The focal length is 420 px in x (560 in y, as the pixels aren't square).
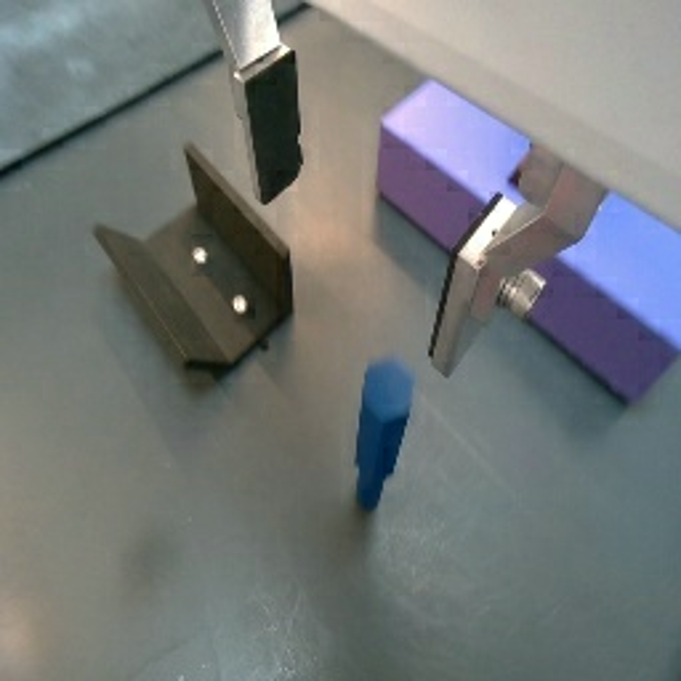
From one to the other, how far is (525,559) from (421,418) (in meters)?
0.085

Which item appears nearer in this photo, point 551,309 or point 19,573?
point 19,573

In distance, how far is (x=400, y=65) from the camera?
462 mm

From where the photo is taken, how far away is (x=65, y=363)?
0.951 ft

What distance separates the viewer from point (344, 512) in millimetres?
247

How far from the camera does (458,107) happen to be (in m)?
0.336

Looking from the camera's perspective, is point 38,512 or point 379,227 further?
point 379,227

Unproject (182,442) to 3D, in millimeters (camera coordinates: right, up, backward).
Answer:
(-97, -49, -265)

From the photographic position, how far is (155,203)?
361 mm

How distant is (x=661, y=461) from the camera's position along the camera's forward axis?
26.3 cm

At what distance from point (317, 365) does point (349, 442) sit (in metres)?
0.048

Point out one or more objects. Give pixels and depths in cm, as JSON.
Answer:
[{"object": "purple slab", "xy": [461, 158], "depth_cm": 30.7}]

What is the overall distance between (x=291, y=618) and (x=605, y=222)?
0.905ft

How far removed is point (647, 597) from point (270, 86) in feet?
0.905

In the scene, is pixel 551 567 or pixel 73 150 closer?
pixel 551 567

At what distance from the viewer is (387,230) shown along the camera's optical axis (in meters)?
0.350

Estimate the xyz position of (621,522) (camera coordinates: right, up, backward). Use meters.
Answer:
(0.173, -0.082, -0.246)

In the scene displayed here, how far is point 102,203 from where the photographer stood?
36.0cm
